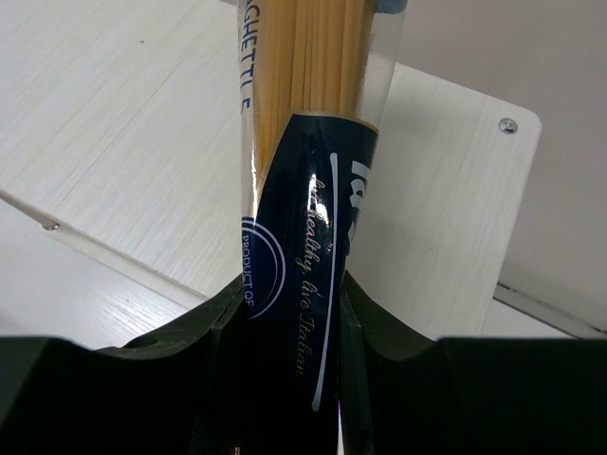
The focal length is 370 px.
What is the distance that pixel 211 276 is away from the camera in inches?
7.49

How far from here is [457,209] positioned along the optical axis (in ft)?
0.683

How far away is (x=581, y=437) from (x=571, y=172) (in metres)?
0.409

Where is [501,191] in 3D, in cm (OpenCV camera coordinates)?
(10.9, -2.0, 21.4)

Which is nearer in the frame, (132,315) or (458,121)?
(458,121)

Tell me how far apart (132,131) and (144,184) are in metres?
0.040

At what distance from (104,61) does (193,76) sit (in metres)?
0.064

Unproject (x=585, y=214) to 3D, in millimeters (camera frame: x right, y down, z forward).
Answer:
(292, -11, 393)

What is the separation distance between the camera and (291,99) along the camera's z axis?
0.106 meters

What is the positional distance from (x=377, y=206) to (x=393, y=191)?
0.045ft

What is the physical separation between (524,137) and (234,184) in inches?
7.07

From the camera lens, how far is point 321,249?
0.105 metres

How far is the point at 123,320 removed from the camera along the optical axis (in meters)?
0.525

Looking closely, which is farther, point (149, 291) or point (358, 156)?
point (149, 291)

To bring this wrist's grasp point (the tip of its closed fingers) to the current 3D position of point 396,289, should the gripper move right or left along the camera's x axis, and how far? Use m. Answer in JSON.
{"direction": "right", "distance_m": 0.049}

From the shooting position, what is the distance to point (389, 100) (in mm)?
239

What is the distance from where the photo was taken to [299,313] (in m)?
0.094

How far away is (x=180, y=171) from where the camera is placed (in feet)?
0.707

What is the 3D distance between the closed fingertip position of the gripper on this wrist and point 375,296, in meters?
0.057

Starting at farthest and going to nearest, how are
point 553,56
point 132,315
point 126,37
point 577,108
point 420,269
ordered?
point 132,315 → point 577,108 → point 553,56 → point 126,37 → point 420,269

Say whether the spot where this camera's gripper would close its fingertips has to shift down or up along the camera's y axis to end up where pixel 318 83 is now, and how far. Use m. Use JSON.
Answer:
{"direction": "up", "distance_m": 0.059}

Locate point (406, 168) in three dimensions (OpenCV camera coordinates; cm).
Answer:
(5.5, -3.3, 21.9)

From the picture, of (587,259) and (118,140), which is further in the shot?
(587,259)

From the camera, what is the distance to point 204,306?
9.9 cm

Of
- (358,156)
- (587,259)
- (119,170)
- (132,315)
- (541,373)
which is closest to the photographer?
(541,373)

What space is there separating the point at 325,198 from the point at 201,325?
0.153 feet

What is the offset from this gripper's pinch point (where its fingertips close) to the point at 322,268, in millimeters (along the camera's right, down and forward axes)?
(9, -7, -45)
